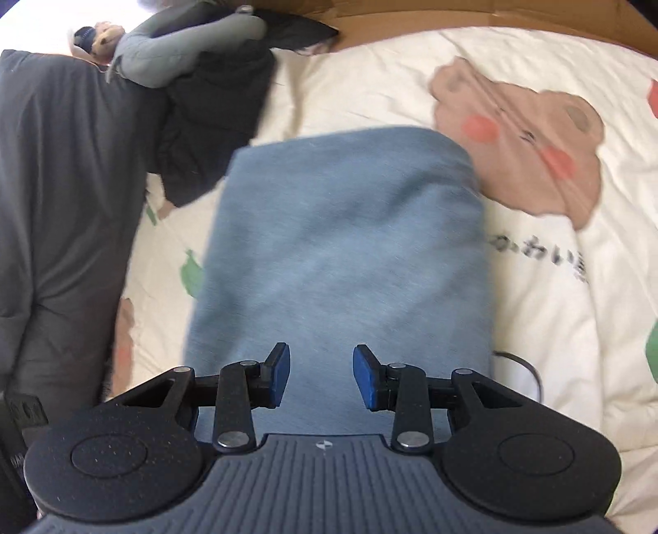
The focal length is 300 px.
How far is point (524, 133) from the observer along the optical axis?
0.23 m

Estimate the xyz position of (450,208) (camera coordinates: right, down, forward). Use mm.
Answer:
(88, -43, 198)

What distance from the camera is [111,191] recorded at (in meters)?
0.45

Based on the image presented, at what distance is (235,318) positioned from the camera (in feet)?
0.83

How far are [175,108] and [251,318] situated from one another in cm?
38.8

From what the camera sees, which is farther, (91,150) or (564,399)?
(91,150)

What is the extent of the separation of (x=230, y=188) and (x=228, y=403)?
0.24 metres

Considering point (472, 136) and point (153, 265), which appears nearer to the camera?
point (472, 136)

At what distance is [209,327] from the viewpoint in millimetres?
250

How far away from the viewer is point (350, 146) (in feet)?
0.73

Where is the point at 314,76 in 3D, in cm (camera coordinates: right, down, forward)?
(-1.3, -28.7, 39.1)

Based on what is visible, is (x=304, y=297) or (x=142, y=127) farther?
(x=142, y=127)

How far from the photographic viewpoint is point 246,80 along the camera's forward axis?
36.4cm

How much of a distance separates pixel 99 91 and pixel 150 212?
0.886 feet

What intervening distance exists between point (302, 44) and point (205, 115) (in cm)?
21.6

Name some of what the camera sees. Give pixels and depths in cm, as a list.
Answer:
- cream bedsheet [535, 329]: 20.4 cm
- folded blue jeans [346, 255]: 22.6 cm

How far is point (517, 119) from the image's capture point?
237 mm

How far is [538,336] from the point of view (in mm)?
201
